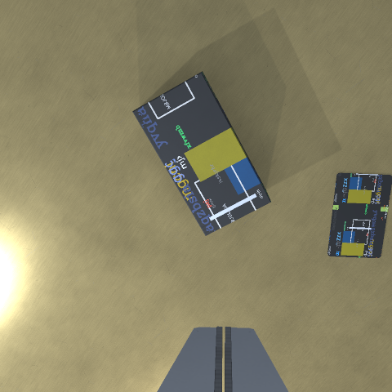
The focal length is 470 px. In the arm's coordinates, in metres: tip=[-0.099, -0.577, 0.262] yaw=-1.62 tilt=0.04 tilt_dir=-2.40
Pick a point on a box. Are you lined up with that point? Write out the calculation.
Box: at (202, 153)
Spot straight below the gripper: (215, 153)
Offset right in the picture ≈ -0.010 m
Offset up in the picture ≈ 0.000 m
Picture right, in the arm's axes = (cos(yaw), sin(yaw)) = (cos(-1.62), sin(-1.62)) = (-0.049, -0.999)
Picture up, in the arm's axes = (-sin(yaw), cos(yaw)) = (0.999, -0.049)
Move = offset right · picture right + offset up · picture up = -0.010 · (-0.049, -0.999) + 0.000 · (0.999, -0.049) = (0.000, 0.010) m
Target = tip + move = (-0.099, -0.577) + (0.000, 0.010) = (-0.099, -0.567) m
Distance to move = √(0.000² + 0.010²) = 0.010 m
Lined up (within 0.02 m)? 0.010 < 0.02, so yes
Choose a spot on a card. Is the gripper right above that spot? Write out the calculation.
Card: at (359, 215)
Spot straight below the gripper: (215, 153)
Offset right in the picture ≈ 0.143 m
Offset up in the picture ≈ -0.069 m
Picture right, in the arm's axes = (cos(yaw), sin(yaw)) = (cos(-1.62), sin(-1.62)) = (-0.049, -0.999)
Picture up, in the arm's axes = (-sin(yaw), cos(yaw)) = (0.999, -0.049)
Move = offset right · picture right + offset up · picture up = 0.143 · (-0.049, -0.999) + (-0.069) · (0.999, -0.049) = (-0.076, -0.139) m
Target = tip + move = (-0.099, -0.577) + (-0.076, -0.139) = (-0.175, -0.716) m
Distance to move = √((-0.076)² + (-0.139)²) = 0.158 m
Lined up (within 0.02 m)? 0.158 ≥ 0.02, so no
